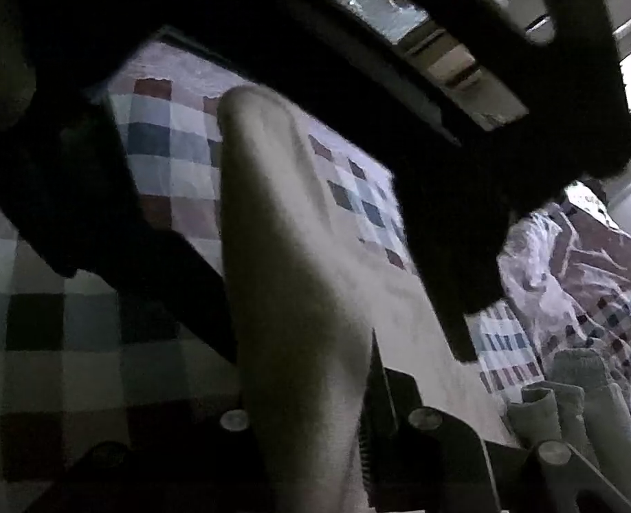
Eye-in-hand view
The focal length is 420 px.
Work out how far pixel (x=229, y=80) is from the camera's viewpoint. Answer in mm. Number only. 289
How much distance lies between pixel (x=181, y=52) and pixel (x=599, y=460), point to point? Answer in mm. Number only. 550
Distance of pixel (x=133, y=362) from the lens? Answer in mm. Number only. 149
